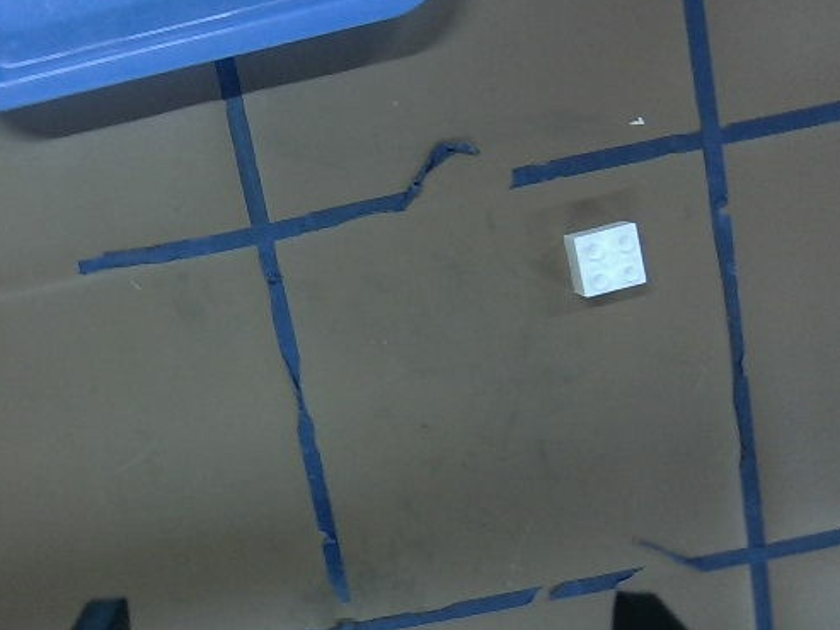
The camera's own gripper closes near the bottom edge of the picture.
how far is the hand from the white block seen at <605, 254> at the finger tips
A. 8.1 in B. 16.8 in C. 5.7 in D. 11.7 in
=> D
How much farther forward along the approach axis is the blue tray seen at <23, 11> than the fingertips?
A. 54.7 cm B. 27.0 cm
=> B
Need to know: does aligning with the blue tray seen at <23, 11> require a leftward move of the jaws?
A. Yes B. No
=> A
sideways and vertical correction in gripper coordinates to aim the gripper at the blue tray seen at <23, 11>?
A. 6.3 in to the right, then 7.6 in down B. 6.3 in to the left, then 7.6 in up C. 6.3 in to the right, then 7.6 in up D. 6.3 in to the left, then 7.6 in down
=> B
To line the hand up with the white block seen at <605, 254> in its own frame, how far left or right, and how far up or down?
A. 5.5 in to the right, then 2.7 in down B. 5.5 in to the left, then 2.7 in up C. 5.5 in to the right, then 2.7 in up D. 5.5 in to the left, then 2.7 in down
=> C
